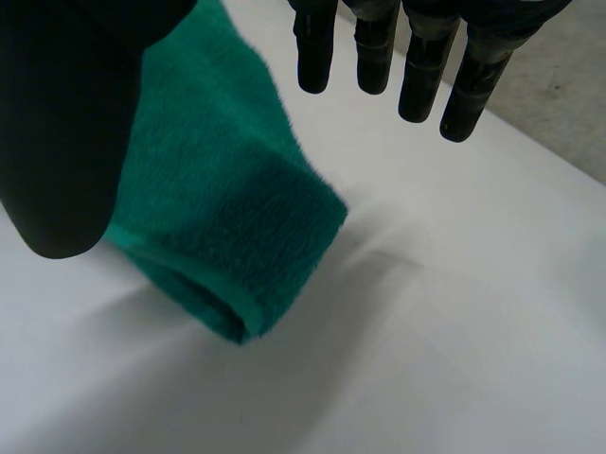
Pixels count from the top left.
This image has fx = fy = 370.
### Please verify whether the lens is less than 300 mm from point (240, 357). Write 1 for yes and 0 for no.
1

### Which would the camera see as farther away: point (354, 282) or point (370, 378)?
point (354, 282)

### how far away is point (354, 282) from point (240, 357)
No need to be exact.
around 80 mm

